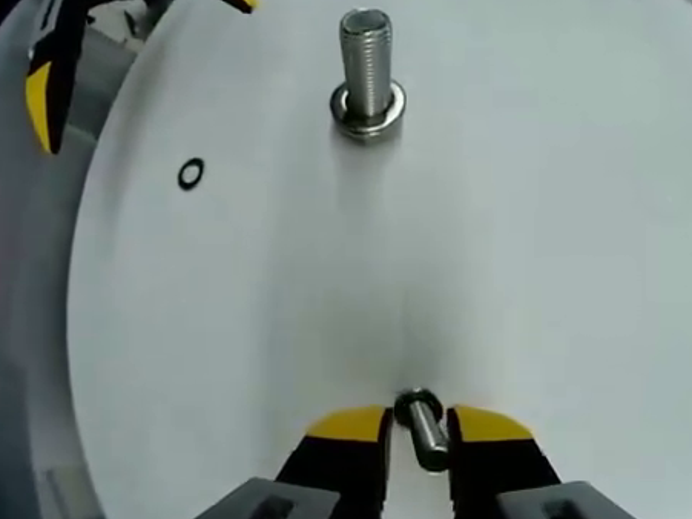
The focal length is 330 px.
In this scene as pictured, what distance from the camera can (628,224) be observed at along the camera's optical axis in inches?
5.13

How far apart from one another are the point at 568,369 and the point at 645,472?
0.342 feet

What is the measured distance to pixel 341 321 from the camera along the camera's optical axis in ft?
0.462

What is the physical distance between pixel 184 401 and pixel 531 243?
191 mm

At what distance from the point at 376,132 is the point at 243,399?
13.9cm

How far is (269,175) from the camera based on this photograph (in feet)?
0.524

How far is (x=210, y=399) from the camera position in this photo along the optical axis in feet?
0.464

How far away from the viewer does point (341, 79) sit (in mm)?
168

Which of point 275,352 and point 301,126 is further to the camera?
point 301,126

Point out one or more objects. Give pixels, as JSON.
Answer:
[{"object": "small upright bolt", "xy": [421, 429]}]

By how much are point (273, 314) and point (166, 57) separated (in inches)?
9.02

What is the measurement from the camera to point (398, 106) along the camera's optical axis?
14.1 centimetres

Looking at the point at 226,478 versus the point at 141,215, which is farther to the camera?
the point at 141,215

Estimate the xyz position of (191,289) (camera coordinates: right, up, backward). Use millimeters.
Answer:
(-80, -15, -154)

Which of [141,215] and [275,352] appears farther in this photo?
[141,215]

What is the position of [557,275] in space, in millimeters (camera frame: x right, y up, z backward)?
(100, -7, -132)

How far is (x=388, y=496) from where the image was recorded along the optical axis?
0.400 ft

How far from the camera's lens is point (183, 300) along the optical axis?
15.3 cm
